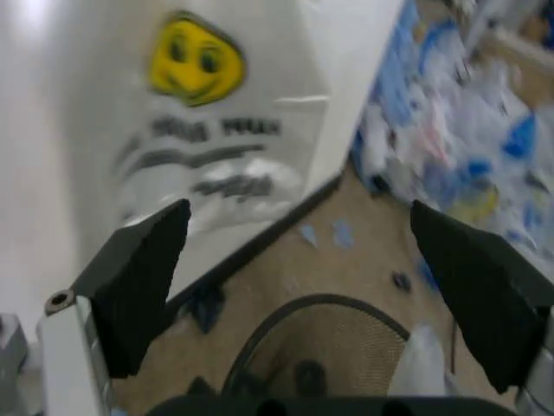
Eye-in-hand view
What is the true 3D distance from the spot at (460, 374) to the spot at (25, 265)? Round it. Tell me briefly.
Best guess: 76cm.

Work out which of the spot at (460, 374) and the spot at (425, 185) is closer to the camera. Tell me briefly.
The spot at (460, 374) is the nearer one.

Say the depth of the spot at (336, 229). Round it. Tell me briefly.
About 75cm from the camera.

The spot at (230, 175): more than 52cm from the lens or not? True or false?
False.

